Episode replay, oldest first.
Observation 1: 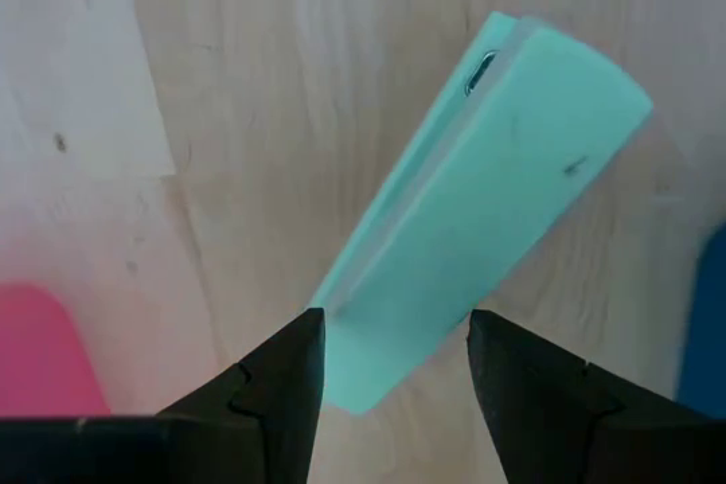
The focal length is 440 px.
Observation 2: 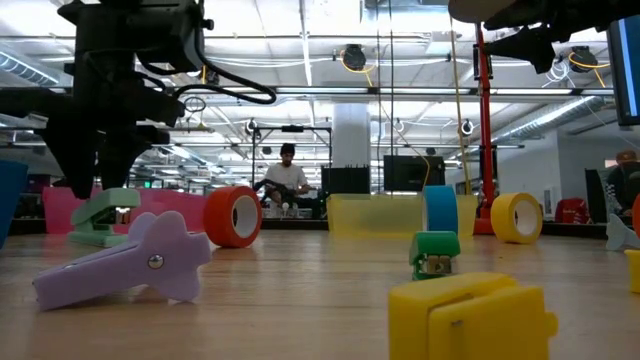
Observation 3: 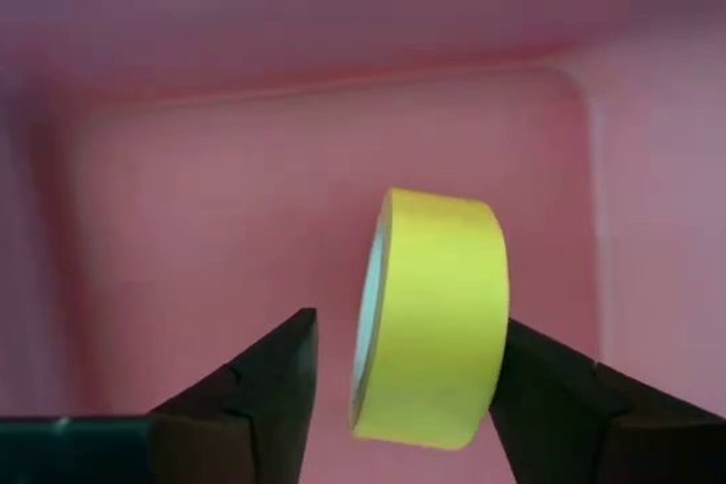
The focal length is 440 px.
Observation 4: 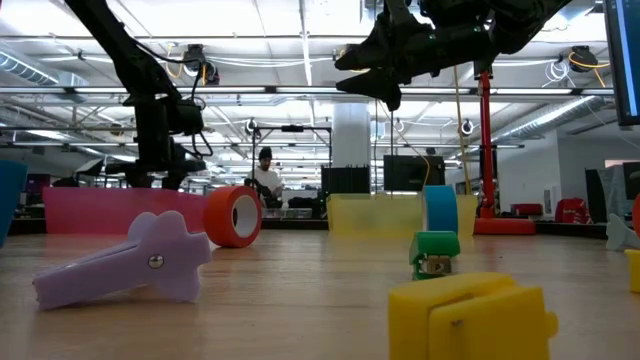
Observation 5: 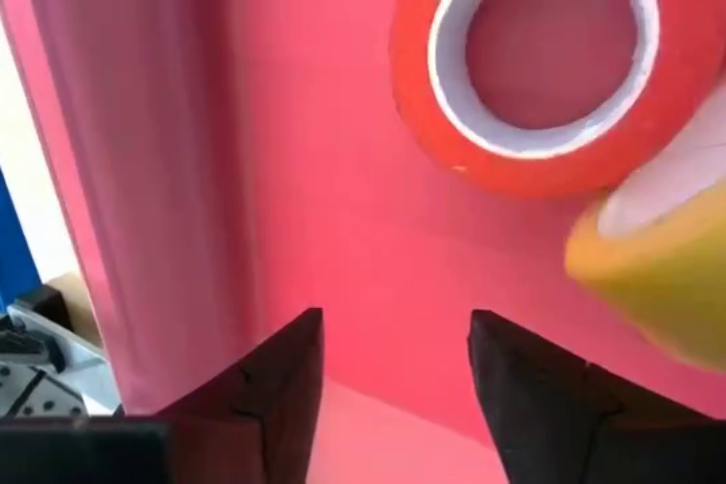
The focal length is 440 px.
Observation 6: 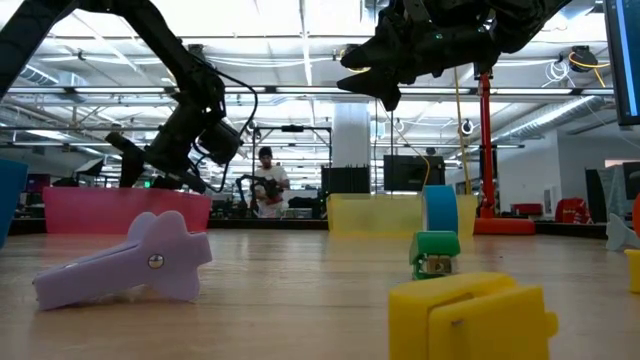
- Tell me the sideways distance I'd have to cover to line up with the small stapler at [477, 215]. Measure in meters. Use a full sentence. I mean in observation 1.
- To line the gripper up with the small stapler at [477, 215], it needs to move 0.015 m right.
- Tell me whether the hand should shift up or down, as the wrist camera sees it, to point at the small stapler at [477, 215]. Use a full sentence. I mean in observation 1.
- Pointing the TCP at the small stapler at [477, 215] means moving it in the image up.
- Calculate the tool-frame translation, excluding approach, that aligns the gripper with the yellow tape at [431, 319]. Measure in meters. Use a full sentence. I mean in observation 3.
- Getting the TCP in line with the yellow tape at [431, 319] takes 0.004 m right and 0.015 m up.
